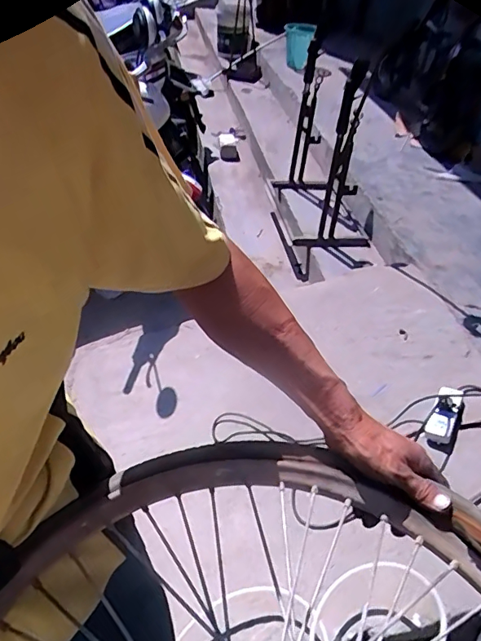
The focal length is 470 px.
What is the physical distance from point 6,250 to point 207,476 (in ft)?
1.116

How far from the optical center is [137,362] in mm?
1605

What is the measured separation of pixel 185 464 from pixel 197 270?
0.210 meters

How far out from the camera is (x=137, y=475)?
19.12 inches

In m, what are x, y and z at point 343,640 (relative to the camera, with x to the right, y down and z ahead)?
(0.222, 0.689, 1.012)

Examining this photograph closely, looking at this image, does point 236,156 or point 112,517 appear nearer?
point 112,517

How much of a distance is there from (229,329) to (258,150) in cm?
205.0

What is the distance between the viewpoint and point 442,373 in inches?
51.87

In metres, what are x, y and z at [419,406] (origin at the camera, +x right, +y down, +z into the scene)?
(0.498, 0.239, 1.307)

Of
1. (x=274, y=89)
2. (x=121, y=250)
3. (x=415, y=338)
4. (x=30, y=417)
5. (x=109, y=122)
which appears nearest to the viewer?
(x=109, y=122)

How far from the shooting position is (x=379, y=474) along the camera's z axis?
486 millimetres

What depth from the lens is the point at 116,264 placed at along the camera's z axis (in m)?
0.397

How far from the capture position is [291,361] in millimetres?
500

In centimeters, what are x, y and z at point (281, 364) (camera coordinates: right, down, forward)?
(4.4, 4.7, 50.1)

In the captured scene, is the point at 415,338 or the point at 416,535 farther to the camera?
the point at 415,338

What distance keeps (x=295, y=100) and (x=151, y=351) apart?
1.614 meters

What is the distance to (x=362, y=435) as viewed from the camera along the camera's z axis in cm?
49.0

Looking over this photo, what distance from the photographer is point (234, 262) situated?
19.13 inches

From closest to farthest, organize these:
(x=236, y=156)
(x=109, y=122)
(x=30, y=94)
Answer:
(x=30, y=94), (x=109, y=122), (x=236, y=156)

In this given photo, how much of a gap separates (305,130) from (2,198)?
180.3cm

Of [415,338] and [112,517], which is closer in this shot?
[112,517]

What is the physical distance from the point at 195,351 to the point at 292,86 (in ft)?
5.748

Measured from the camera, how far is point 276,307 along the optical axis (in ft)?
1.655
